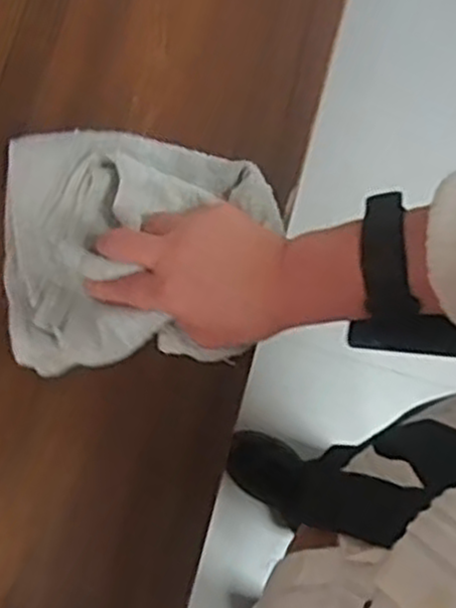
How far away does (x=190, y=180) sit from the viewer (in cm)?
52.5

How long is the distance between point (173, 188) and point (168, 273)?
7.6cm

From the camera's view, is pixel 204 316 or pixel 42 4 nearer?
pixel 204 316

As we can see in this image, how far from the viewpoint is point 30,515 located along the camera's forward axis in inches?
19.29

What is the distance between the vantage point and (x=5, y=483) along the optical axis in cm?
49.1

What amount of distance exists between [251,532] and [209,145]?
0.785 meters

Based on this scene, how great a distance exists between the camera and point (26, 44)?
56.5 centimetres

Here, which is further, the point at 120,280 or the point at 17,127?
the point at 17,127

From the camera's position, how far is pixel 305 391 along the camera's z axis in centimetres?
122.1

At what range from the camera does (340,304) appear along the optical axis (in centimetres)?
44.5

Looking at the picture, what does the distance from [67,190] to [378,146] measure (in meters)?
1.005

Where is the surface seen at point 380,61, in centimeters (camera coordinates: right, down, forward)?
(26.4, -42.3, 139.5)

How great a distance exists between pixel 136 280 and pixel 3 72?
0.674ft

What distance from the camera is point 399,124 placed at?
1.416 meters

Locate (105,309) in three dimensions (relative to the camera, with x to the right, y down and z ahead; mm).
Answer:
(-79, 4, 491)

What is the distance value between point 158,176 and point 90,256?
0.071m

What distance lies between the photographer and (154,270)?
1.529 feet

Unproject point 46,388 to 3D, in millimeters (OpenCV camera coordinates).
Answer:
(-124, 57, 519)

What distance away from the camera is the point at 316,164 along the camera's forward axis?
1417 mm

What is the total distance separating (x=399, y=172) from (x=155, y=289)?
1057 millimetres

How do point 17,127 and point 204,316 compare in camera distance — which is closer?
point 204,316
